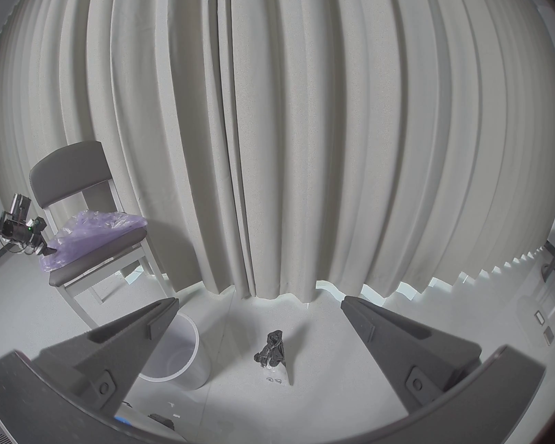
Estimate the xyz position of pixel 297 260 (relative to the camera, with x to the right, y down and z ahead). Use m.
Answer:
(0.077, 0.146, 0.668)

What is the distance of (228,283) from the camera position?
0.83m

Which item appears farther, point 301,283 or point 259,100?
point 301,283

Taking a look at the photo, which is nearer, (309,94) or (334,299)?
(309,94)

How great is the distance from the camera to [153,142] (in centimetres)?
49.2

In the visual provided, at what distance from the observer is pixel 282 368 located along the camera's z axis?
0.49m

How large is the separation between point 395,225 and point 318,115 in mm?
473

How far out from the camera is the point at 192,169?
1.668ft

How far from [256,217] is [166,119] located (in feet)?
1.49

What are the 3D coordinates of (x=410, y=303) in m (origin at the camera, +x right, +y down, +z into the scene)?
(0.663, 0.403, 0.730)

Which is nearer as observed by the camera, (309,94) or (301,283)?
(309,94)

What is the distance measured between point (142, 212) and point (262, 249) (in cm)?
48.6

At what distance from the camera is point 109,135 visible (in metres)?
0.48

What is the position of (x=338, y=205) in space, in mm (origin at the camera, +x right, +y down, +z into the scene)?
(218, -57, 623)

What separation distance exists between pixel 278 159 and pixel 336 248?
0.41 m

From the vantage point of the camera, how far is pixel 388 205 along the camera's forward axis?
21.77 inches

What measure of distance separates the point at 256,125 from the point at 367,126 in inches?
13.02

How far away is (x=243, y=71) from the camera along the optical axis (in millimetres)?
356

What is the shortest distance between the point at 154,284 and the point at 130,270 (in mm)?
198

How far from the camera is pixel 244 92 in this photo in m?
0.38

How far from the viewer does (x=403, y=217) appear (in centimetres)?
57.4
